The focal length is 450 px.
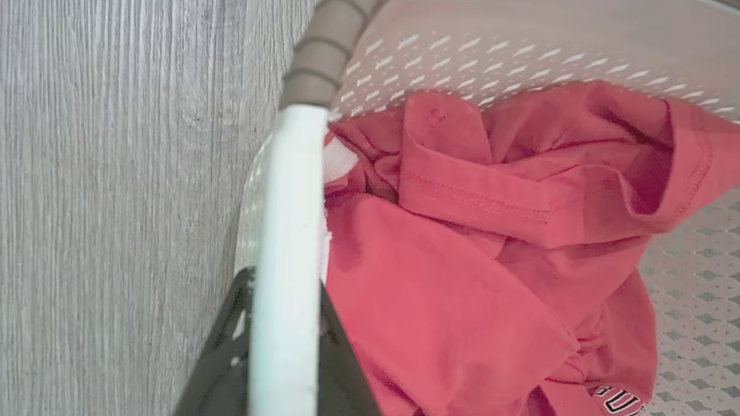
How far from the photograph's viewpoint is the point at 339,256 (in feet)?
0.585

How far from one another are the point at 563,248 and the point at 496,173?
0.055 metres

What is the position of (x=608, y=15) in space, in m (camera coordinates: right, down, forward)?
(0.076, -0.063, 0.160)

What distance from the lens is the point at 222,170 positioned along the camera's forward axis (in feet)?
0.726

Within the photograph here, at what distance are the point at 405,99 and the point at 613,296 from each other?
17.4 cm

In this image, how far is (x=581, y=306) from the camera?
233mm

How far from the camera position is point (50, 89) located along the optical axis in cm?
18.5

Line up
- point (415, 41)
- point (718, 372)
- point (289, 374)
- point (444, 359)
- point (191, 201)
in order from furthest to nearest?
1. point (718, 372)
2. point (191, 201)
3. point (444, 359)
4. point (415, 41)
5. point (289, 374)

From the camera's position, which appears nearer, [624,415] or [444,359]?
[444,359]

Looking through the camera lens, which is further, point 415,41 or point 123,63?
point 123,63

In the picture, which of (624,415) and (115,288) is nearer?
(115,288)

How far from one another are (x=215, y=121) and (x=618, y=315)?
9.81 inches

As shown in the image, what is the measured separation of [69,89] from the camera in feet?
0.620

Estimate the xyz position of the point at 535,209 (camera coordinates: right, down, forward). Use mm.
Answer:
(70, 1, 209)

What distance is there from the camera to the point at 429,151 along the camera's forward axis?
0.190 meters

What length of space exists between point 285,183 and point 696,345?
0.289 meters

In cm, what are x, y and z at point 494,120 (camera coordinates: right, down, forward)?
(5.4, -3.9, 21.2)

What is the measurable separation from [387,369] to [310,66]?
5.04 inches

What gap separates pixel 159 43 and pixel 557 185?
0.647 feet

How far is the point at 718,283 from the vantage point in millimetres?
271

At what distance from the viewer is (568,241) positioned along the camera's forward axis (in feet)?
0.712

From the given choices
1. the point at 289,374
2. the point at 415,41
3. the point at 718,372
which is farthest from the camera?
the point at 718,372

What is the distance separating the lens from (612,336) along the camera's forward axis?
10.79 inches
